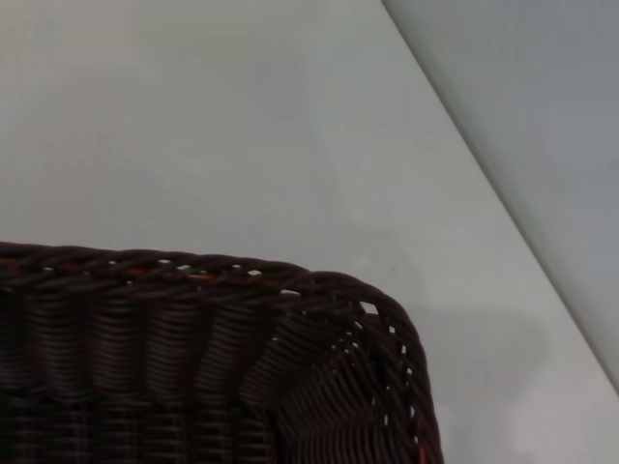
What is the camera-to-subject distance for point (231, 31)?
408 mm

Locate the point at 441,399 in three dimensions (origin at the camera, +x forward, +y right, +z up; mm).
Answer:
(347, 74, -98)

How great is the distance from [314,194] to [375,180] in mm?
43

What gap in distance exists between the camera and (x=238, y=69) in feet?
1.31

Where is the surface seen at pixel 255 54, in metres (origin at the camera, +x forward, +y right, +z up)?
(0.405, -0.041, 0.123)

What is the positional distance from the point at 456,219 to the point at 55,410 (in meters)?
0.26

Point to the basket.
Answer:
(291, 367)

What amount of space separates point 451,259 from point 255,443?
0.545ft

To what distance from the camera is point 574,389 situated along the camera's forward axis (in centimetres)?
36.6

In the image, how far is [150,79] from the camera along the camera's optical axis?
37.9cm

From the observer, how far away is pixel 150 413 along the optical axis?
29.8 centimetres

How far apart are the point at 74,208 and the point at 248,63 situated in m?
0.15

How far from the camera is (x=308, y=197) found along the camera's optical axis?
1.222 feet

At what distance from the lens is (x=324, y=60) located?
412 mm

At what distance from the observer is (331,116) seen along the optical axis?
394 millimetres
